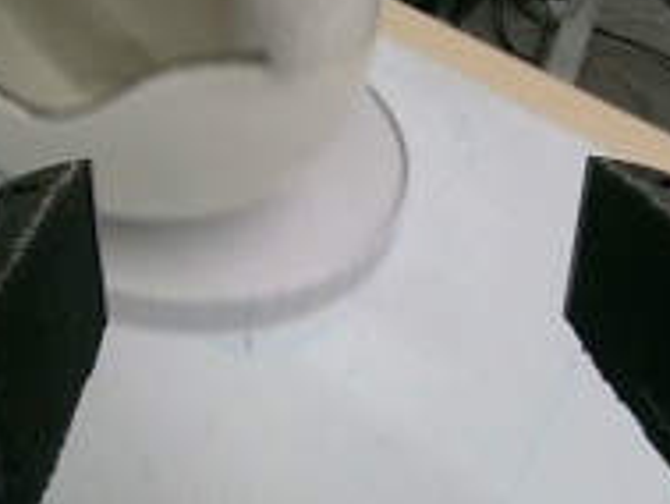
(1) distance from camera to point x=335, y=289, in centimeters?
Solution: 25.3
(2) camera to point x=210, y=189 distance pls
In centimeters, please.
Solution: 21.4
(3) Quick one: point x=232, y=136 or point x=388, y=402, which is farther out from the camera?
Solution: point x=388, y=402
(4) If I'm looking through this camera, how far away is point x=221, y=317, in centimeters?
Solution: 23.4
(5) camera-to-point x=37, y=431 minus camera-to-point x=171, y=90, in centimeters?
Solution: -9.0
